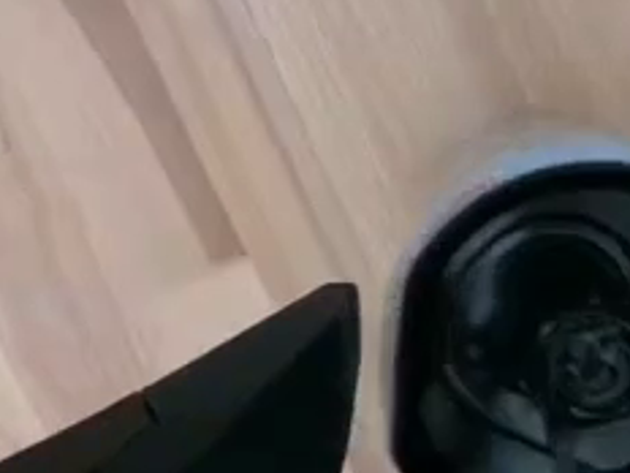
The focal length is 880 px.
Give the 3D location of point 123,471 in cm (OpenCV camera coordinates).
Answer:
(-1.3, 1.6, 6.7)

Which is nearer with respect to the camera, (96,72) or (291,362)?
(291,362)

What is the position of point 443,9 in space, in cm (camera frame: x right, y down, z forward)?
(3.8, -6.7, 25.5)

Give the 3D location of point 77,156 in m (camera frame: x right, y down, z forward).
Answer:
(-0.079, -0.029, 0.329)

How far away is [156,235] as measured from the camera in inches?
12.95

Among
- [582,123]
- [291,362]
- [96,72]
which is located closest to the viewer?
[291,362]

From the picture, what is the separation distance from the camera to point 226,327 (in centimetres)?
33.0

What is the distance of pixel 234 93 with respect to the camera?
0.315 metres

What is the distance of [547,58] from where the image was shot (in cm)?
25.1

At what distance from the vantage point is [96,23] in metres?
0.320

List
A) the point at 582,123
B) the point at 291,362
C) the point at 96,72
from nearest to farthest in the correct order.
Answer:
the point at 291,362, the point at 582,123, the point at 96,72

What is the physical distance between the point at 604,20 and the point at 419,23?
0.181ft

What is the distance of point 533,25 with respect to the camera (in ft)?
0.820

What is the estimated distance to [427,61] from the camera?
10.16 inches

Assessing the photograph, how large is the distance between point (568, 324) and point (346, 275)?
210mm

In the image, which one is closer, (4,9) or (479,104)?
(479,104)

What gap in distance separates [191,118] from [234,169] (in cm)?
2.3

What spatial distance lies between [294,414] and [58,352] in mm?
270

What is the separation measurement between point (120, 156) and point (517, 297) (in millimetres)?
235

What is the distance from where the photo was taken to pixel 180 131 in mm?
321

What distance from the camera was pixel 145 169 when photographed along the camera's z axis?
0.326 metres

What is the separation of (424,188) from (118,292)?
0.413 feet
